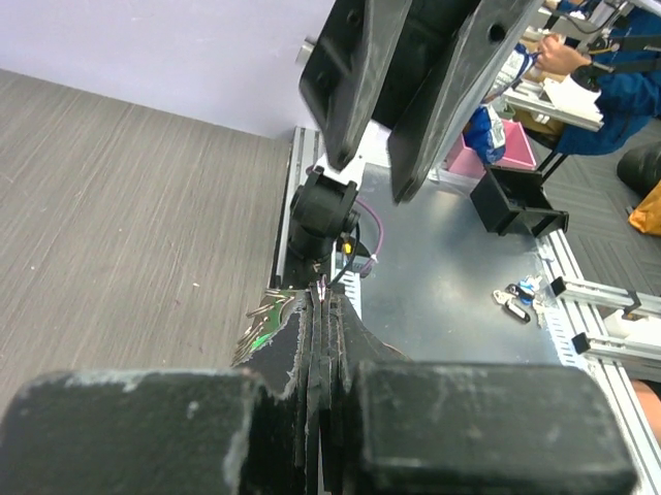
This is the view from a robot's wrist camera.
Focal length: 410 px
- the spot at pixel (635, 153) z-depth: 292.5 centimeters
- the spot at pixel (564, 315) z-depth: 70.3 centimeters
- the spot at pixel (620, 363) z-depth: 67.2 centimeters
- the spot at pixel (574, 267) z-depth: 79.5 centimeters
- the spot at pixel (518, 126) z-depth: 92.7 centimeters
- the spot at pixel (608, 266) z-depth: 223.9 centimeters
